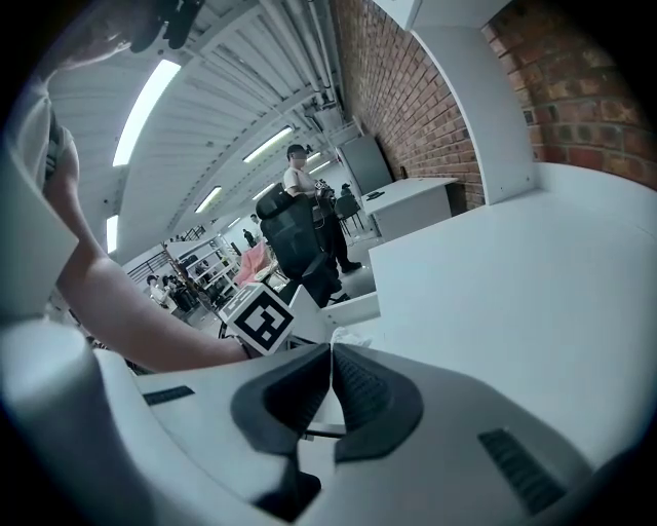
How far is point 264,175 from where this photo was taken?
3517mm

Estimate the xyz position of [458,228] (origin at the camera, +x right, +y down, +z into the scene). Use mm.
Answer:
(292, -90, 296)

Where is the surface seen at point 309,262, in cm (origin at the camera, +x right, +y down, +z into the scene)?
(-15.8, -3.7, 112.7)

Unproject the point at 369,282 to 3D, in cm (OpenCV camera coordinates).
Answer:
(39.8, 15.2, 161.3)

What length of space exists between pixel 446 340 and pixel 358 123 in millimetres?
3250

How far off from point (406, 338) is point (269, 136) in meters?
4.048

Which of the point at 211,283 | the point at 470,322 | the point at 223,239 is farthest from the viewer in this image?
the point at 223,239

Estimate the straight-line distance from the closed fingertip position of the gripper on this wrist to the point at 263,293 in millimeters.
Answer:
107

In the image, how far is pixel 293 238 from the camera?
1095mm

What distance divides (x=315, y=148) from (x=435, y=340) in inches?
180.37

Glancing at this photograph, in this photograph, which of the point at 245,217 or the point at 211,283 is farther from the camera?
the point at 245,217

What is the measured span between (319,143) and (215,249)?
3934 millimetres

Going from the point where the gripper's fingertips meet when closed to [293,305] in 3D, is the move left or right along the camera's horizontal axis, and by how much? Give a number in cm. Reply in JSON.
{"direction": "left", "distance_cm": 9.6}

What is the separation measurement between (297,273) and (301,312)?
2.744 ft

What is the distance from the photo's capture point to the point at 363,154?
6.316 ft

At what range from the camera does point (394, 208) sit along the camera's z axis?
0.864 metres

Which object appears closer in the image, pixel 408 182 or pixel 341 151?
pixel 408 182

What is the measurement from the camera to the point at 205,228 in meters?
3.822

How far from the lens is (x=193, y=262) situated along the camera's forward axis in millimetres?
3412

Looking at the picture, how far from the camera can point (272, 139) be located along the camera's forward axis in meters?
2.463

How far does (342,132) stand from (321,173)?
136.2 centimetres

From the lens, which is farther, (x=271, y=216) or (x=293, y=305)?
(x=271, y=216)

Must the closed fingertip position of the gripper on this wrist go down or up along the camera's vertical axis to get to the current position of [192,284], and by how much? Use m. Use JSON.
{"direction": "down", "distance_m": 0.144}

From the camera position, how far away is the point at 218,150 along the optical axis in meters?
2.240

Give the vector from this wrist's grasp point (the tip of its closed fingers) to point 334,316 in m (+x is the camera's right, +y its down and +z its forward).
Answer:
(0.017, 0.112, 0.403)

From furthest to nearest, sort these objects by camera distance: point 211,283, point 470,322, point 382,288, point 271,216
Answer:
point 211,283, point 271,216, point 382,288, point 470,322

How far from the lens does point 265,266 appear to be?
2.261 metres
